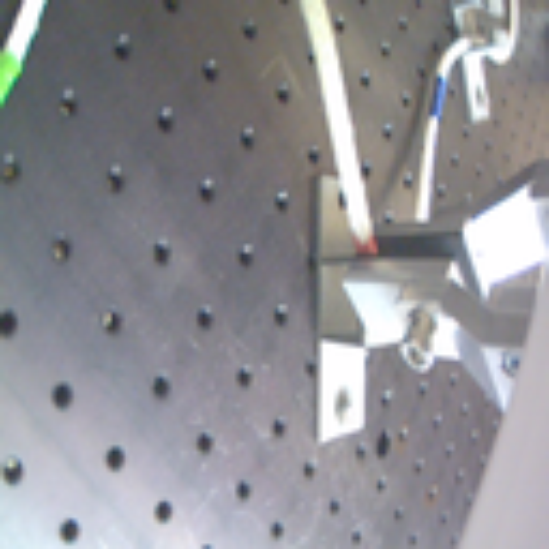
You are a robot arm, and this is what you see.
Relative to the camera, point <413, 495> sits at a depth of 0.24 m.
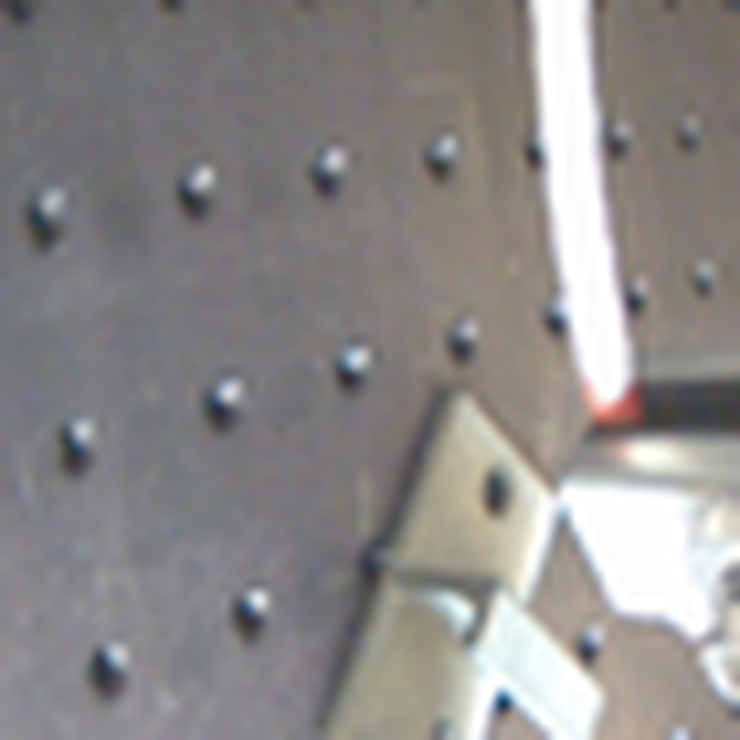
Relative to the camera, point <586, 607> sits at a depth of 0.22 m.
